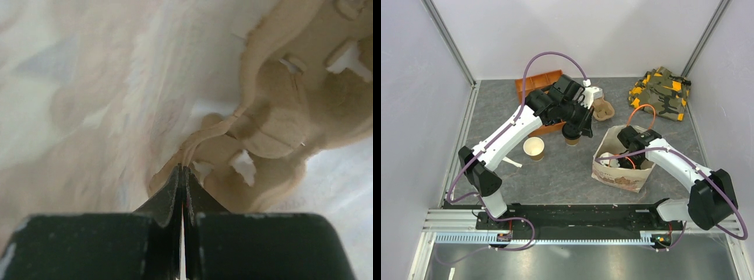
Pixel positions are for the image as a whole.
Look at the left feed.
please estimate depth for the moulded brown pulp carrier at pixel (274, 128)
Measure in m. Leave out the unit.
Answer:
0.154
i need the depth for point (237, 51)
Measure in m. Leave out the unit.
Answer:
0.162
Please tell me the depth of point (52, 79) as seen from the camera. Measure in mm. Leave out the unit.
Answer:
216
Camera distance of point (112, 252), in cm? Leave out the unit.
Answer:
3.0
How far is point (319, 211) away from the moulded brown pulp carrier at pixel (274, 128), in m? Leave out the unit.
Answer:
0.137
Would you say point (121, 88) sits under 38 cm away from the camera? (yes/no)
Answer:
Yes
